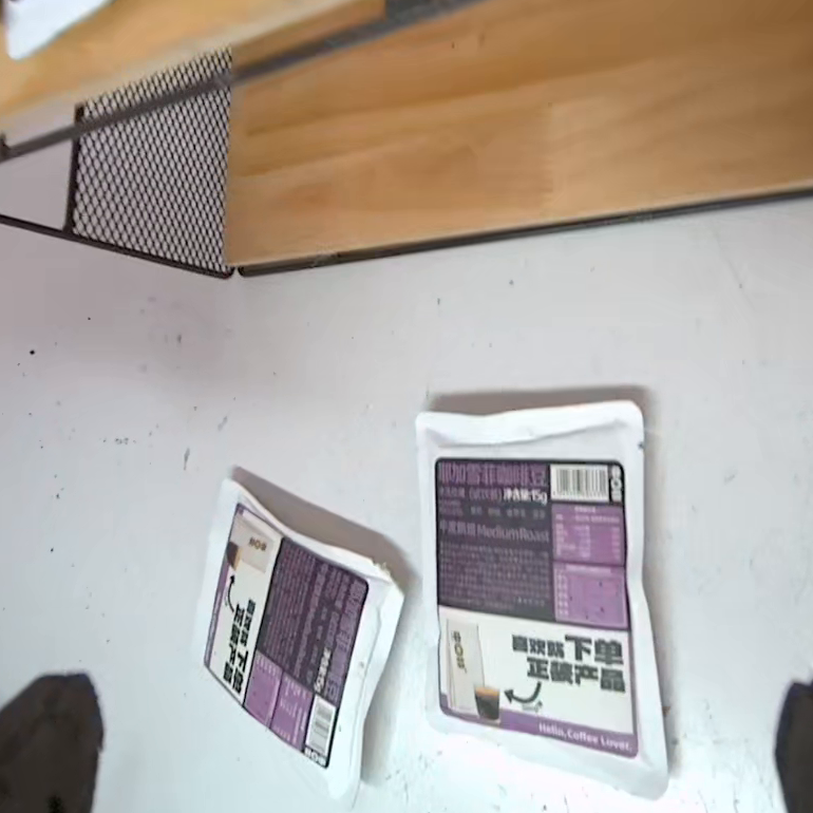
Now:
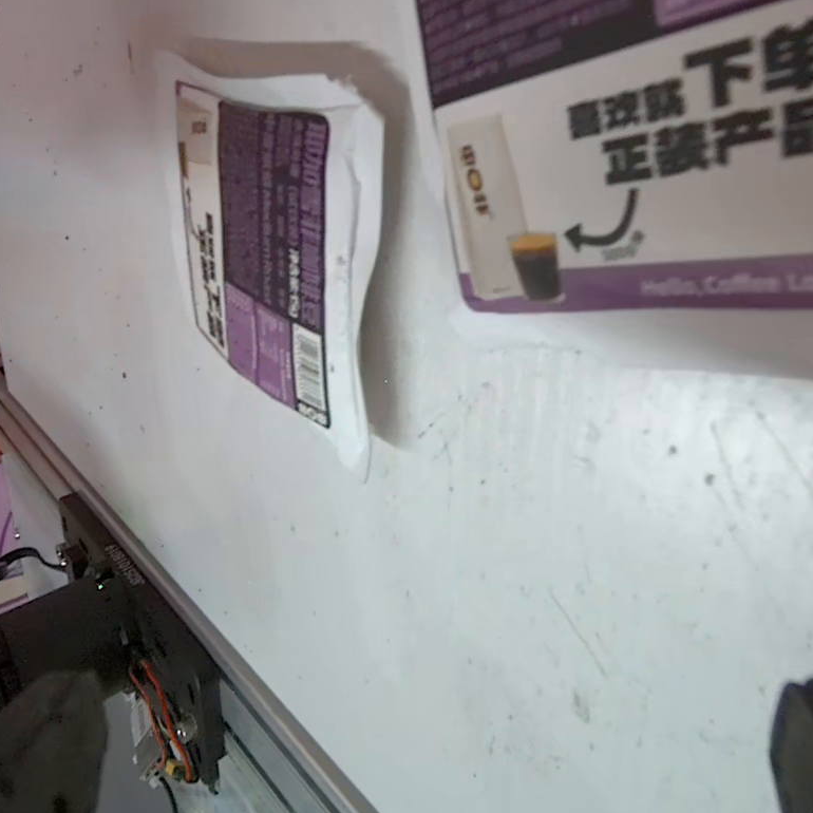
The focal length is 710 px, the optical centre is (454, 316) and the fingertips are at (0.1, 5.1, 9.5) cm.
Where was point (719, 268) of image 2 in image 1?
[573, 727]
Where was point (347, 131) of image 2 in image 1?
[381, 594]
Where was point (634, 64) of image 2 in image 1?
[544, 629]
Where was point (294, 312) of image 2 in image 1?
[318, 687]
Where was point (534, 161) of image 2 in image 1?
[493, 652]
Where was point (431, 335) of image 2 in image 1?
[407, 716]
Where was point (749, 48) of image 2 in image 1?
[589, 642]
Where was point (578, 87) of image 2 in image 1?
[518, 628]
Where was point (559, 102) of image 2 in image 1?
[508, 631]
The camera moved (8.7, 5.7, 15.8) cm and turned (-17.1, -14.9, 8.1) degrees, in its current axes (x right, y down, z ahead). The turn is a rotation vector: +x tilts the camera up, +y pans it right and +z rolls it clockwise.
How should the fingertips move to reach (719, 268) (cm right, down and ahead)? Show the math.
In image 1: (573, 727)
Lens distortion: small, but non-square pixels can throw off triangulation
Depth ~ 11.5 cm
Right of the camera = (x - centre x) * depth / focal length = (719 - 454) * 11.5 / 710 = 4.3 cm
Down from the camera = (y - centre y) * depth / focal length = (268 - 316) * 11.5 / 710 = -0.8 cm
From the fingertips = (right, down, depth) - fingertips = (4.3, -0.8, 11.5) - (0.1, 5.1, 9.5) = (4.2, -5.9, 2.0) cm
Would closing now pinch that exact spot? no
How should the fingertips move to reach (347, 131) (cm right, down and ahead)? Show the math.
In image 1: (381, 594)
Lens distortion: small
Corrected for the turn = (381, 594) rotated by (17.1, 14.9, -8.1) degrees = (590, 365)
Parallax in x = 590 - 347 = 243 px
Pixels from centre = 590 - 454 = 136 px
Depth = (focal length * move right - pixels from centre * move ahead) / parallax = (710 * 8.7 - 136 * 15.8) / 243 = (6177 - 2148.8) / 243 = 4028.2 / 243 = 16.6 cm
Right of the camera ~ -2.5 cm
Down from the camera ~ -4.0 cm
From the fingertips = (right, down, depth) - fingertips = (-2.5, -4.0, 16.6) - (0.1, 5.1, 9.5) = (-2.6, -9.1, 7.1) cm
Would closing now pinch that exact spot? no
